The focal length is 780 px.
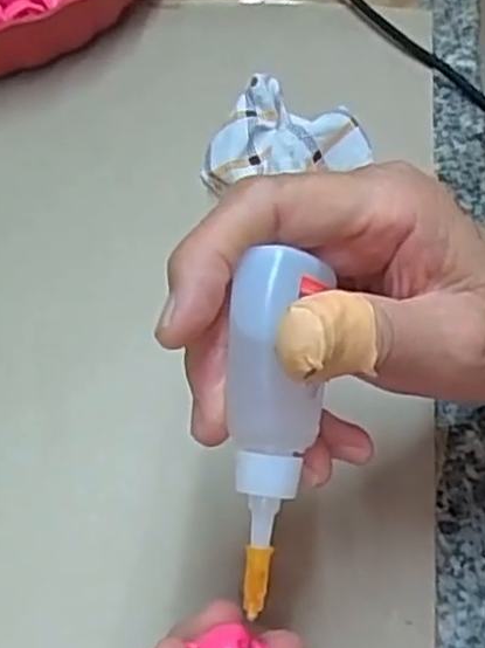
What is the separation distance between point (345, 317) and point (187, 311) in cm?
3.7

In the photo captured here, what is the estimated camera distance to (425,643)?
276 millimetres

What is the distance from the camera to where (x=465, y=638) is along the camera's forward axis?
0.280 metres

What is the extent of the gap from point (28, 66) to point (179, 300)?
321 millimetres

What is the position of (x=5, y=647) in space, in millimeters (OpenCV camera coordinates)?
(-85, 116, 273)

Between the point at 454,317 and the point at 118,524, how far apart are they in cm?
15.8

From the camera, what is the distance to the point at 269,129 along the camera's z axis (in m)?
0.392

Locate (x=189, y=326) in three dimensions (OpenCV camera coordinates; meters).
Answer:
(-0.013, 0.001, 0.189)

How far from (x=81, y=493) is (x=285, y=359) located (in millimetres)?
159

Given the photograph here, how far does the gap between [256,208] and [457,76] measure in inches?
11.86

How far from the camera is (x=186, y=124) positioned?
0.449 meters

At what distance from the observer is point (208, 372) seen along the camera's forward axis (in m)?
0.204

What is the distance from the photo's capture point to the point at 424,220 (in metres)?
0.206

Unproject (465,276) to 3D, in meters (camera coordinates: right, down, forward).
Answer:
(0.060, -0.013, 0.214)

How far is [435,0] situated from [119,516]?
387 mm

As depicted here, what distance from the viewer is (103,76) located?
0.459m

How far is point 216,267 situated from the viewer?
19.0 centimetres

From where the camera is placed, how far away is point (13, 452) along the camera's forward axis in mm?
322
